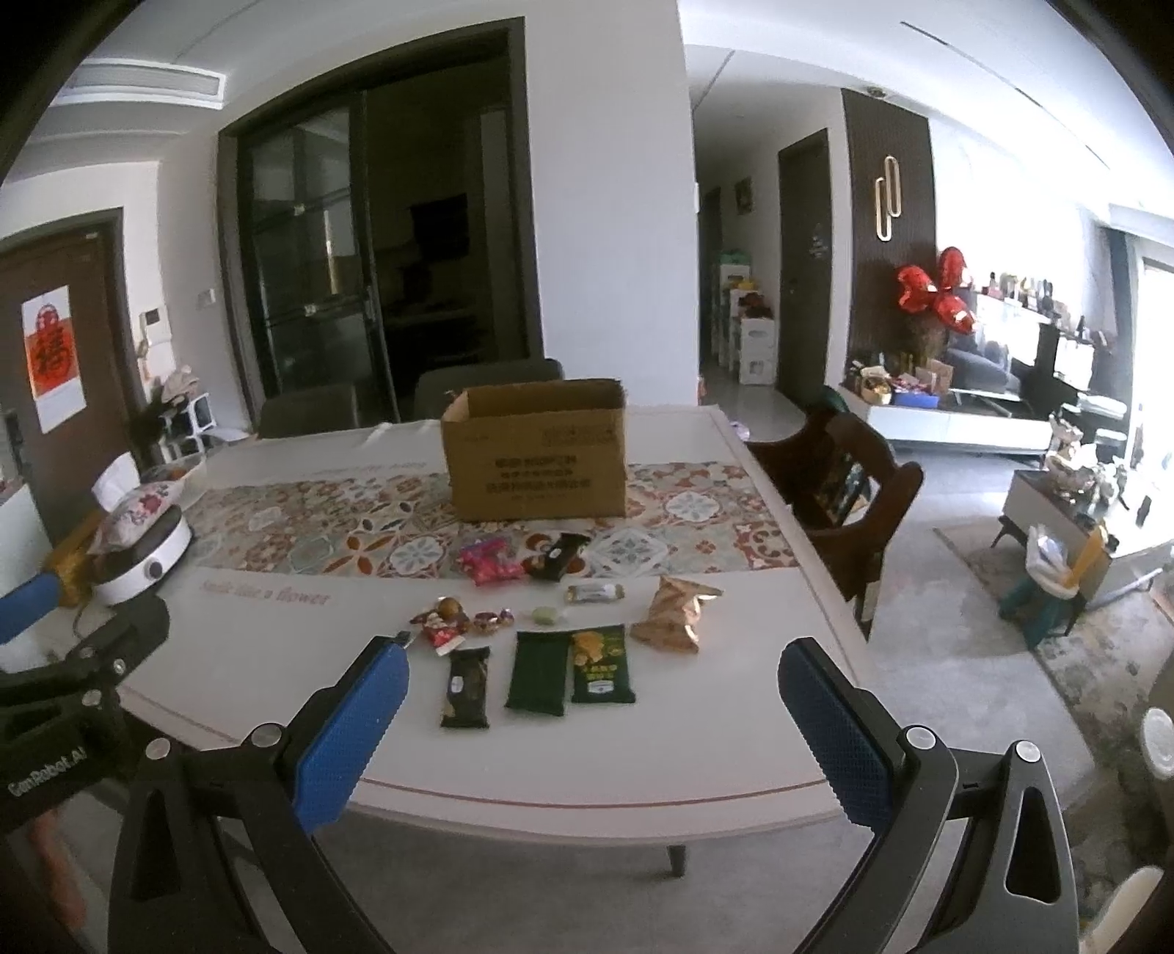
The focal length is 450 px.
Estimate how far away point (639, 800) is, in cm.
26.9
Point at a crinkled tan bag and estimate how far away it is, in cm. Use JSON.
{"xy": [672, 606], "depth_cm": 40.4}
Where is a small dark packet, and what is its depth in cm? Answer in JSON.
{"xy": [558, 555], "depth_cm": 51.7}
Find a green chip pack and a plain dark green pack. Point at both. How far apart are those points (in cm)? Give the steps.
Green chip pack: at (602, 665), depth: about 37.0 cm
Plain dark green pack: at (540, 672), depth: about 37.1 cm
Gap in the image plane: about 5.4 cm
Depth gap = 37.1 - 37.0 = 0.1 cm
Distance = sqrt(gap in the image plane^2 + depth gap^2) = sqrt(5.4^2 + 0.1^2) = 5.4 cm
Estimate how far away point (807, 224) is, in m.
2.543
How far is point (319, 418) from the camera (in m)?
1.032
